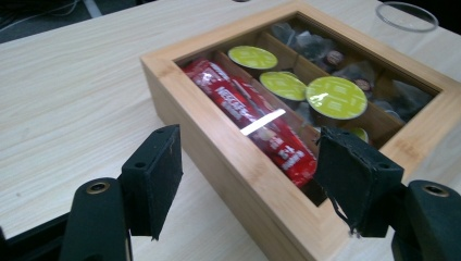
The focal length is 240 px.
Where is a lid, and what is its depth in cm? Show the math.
Pixel: (335, 97)
Endpoints: (307, 88), (366, 107)
Size in the image = √((366 - 307)² + (107 - 88)²) = 62 px
True size ≈ 5.4 cm
Distance from the camera = focal length × true size / size in the image = 240 × 5.4 / 62 = 20.9 cm
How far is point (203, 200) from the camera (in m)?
0.234
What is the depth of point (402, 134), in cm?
18.3
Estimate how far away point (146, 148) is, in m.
0.081
